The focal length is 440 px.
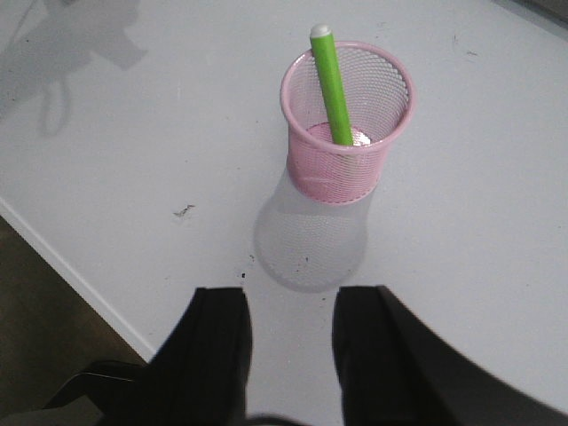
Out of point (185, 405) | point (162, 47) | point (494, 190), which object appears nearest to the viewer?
point (185, 405)

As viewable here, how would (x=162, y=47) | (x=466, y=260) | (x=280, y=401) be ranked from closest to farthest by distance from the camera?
(x=280, y=401)
(x=466, y=260)
(x=162, y=47)

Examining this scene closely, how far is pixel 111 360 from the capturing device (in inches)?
43.31

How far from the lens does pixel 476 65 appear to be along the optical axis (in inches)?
16.72

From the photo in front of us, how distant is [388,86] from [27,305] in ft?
3.865

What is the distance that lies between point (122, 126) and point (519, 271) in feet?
1.178

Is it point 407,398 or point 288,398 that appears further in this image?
point 288,398

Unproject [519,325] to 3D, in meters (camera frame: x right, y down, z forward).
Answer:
(0.178, 0.091, 0.329)

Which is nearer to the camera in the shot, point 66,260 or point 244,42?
point 66,260

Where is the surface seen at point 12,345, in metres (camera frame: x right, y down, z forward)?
(-0.682, 0.363, 1.120)

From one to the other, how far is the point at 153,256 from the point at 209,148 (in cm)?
10.7

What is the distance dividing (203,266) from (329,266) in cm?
10.1

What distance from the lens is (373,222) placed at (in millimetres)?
362

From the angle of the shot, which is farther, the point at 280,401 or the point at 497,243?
the point at 497,243

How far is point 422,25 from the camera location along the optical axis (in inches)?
17.53

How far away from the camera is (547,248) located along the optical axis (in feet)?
1.155

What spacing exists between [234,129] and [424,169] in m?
0.173

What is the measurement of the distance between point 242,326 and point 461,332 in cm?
27.8

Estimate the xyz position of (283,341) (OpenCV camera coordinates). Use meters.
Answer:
(0.002, 0.103, 0.327)

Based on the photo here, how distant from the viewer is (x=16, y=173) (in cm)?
38.5

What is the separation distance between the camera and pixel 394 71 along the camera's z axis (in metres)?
0.305

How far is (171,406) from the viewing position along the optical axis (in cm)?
7.4

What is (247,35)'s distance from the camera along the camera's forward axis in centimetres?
44.3
